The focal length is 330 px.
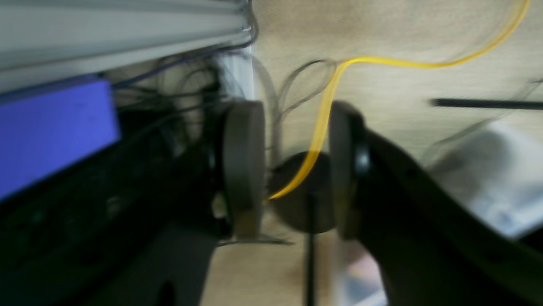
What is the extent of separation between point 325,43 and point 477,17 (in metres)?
0.224

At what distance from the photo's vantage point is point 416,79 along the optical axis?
50.3 centimetres

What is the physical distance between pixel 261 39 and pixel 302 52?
0.067 meters

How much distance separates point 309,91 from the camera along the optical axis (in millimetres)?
520

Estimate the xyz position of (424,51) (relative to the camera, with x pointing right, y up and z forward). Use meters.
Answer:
(0.234, 0.155, 0.479)

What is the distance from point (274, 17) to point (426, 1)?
22.2cm

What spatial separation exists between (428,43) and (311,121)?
0.214 metres

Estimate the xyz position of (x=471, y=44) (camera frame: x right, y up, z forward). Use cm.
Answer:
(30.1, 16.3, 46.5)

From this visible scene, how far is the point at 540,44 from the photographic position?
458 mm

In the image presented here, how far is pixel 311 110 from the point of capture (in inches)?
20.91

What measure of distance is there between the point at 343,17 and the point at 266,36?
0.120 metres

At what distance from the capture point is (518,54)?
0.467 meters

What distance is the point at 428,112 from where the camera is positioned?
52.3cm

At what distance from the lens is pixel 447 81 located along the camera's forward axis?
1.639 feet

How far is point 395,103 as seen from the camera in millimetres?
522

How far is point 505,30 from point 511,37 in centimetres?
1.6

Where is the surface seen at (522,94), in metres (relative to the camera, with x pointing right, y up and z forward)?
(0.403, 0.093, 0.492)

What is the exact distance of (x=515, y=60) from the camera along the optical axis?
1.550 ft
